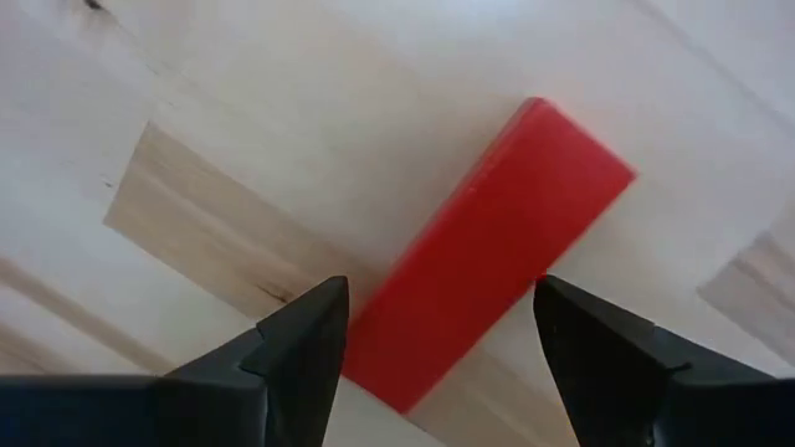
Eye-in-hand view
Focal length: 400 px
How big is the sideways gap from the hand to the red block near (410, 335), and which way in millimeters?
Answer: Left: 9 mm
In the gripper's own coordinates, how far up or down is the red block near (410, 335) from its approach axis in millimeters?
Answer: Down: 14 mm
